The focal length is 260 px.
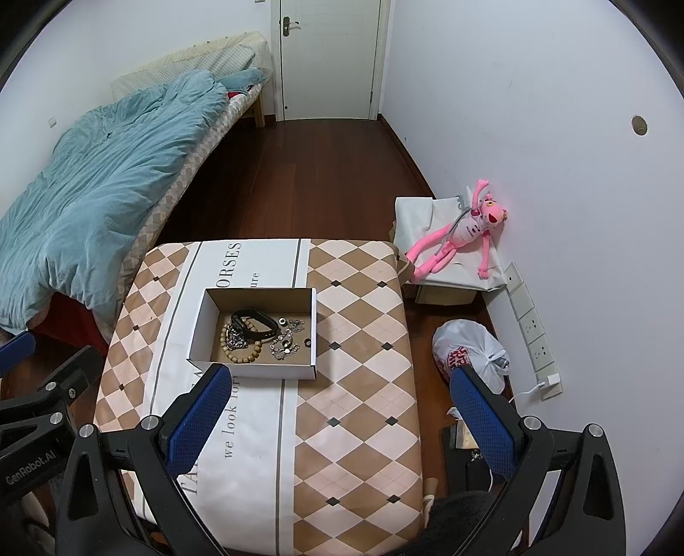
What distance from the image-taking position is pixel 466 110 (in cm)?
80.0

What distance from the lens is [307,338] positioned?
411 mm

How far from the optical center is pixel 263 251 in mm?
517

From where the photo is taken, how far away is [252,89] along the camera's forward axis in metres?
1.366

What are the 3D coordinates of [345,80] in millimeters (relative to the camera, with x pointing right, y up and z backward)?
(44, 1814, -1738)

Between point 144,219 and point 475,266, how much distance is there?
106.2 cm

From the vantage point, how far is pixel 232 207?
50.60 inches

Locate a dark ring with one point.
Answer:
(307, 343)

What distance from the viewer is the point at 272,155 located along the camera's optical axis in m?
1.629

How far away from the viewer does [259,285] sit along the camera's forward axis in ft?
1.540

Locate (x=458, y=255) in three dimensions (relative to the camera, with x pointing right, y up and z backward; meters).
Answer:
(0.429, 0.129, -0.880)

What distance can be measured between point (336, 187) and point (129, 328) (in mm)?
1269

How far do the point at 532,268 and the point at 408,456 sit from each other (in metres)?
0.640

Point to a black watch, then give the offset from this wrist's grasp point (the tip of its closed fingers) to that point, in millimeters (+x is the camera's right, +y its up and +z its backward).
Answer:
[252,327], offset (-146, -24, -285)

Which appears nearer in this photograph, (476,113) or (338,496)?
(338,496)

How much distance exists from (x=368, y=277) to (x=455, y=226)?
530mm

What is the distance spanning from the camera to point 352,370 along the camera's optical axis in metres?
0.390

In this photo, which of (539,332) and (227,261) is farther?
(539,332)

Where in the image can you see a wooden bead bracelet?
(243, 349)

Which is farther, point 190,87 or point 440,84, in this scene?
point 190,87
